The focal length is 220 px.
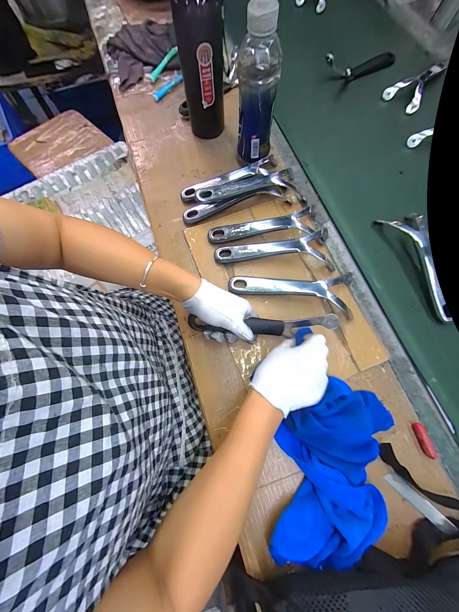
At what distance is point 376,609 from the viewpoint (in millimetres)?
229

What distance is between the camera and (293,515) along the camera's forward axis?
295 millimetres

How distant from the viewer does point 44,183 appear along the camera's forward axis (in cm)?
67.7

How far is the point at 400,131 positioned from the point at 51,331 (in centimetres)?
78.6

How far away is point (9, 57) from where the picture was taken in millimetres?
850

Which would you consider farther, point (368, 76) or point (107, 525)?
point (368, 76)

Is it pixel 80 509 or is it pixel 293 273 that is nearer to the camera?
pixel 80 509

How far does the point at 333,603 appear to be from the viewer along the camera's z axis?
0.769 ft

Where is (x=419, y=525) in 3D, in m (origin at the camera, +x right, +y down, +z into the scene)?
(0.264, 0.305, 0.305)

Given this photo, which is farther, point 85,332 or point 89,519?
point 85,332

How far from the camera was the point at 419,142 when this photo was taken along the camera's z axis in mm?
494

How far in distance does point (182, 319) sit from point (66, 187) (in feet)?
2.09

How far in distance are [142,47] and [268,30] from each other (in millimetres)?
490

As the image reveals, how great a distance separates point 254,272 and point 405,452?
14.60 inches

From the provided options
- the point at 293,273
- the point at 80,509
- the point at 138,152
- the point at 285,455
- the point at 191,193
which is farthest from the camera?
the point at 138,152

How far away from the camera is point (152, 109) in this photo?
1.779 ft

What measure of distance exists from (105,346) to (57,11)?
1.41 m

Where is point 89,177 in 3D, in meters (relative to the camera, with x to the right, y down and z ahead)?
(-0.442, -0.405, 0.691)

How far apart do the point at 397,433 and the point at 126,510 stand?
0.38 metres

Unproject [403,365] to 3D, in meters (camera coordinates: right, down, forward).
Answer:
(0.290, 0.098, 0.365)

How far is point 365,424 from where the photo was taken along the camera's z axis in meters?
0.32

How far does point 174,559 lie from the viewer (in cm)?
20.5

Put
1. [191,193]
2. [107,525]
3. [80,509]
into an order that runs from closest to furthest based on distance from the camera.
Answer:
[80,509] → [107,525] → [191,193]
